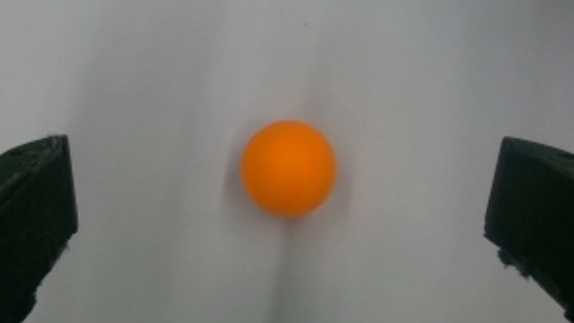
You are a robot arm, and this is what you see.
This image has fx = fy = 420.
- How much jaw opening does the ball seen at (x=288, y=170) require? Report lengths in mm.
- 39mm or so.
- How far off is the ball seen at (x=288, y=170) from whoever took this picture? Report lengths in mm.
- I'd estimate 163mm.
